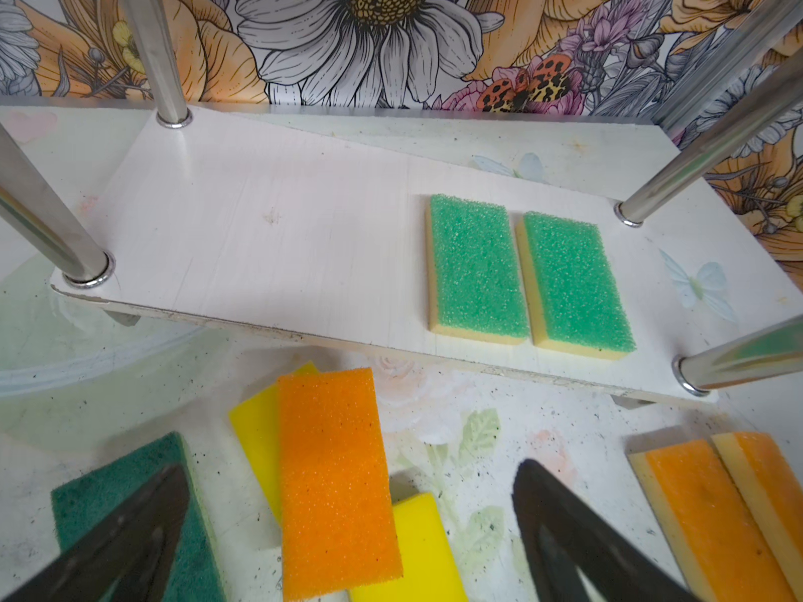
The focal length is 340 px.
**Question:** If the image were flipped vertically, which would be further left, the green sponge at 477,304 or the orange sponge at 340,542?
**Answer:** The orange sponge

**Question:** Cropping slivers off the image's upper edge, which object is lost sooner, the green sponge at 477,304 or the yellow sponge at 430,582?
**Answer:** The green sponge

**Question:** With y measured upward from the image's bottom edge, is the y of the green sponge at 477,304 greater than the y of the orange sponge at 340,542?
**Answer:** Yes

